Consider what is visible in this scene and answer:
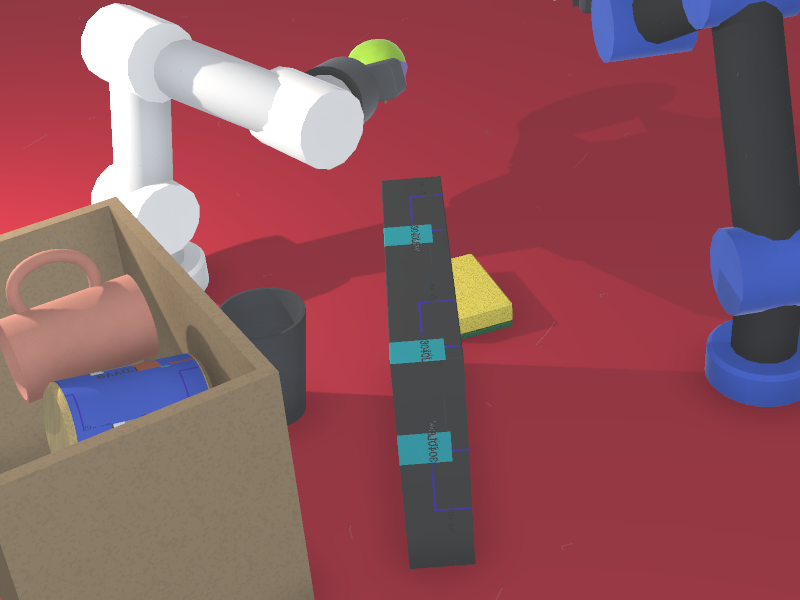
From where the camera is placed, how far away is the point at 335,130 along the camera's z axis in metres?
1.180

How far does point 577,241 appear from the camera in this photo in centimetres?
137.5

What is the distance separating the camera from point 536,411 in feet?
3.753

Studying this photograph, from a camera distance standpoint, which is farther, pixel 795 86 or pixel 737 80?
pixel 795 86

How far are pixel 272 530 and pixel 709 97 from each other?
967 millimetres

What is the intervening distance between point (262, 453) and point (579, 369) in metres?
0.408

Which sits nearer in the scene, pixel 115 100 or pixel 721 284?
pixel 721 284

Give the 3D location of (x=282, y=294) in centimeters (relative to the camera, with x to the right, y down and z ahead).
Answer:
(-10.4, -0.5, 114.2)

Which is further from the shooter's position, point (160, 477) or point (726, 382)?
point (726, 382)

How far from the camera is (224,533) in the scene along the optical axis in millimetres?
893

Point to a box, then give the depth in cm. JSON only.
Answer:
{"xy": [427, 375], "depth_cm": 89.1}

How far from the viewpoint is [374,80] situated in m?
1.313

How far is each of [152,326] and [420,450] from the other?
219mm

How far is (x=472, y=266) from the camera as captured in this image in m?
1.298

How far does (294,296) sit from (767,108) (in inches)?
16.93

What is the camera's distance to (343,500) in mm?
1066

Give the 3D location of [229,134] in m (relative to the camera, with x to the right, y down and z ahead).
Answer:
(-0.219, -0.212, 1.651)

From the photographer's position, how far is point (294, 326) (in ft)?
3.587
